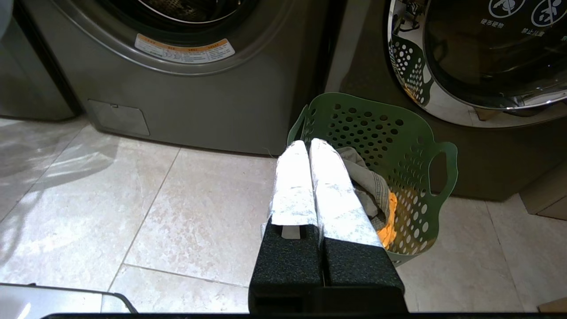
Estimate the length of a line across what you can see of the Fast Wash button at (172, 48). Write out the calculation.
True span ≈ 24.0 cm
Endpoints: (135, 47), (235, 52)
Span in pixels = sqrt((235 - 135)^2 + (52 - 47)^2) = 100 px
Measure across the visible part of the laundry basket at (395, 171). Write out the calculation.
True span ≈ 36.3 cm
Endpoints: (326, 93), (438, 220)
Span in pixels = sqrt((438 - 326)^2 + (220 - 93)^2) = 169 px
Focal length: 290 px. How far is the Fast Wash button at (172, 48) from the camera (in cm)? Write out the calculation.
Distance = focal length * true span / span in pixels = 290 * 24.0 / 100 = 69.6 cm
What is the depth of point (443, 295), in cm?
71.8
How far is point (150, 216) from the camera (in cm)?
77.5
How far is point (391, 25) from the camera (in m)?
0.54
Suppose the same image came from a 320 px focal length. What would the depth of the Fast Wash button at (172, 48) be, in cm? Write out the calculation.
Distance = focal length * true span / span in pixels = 320 * 24.0 / 100 = 76.8 cm
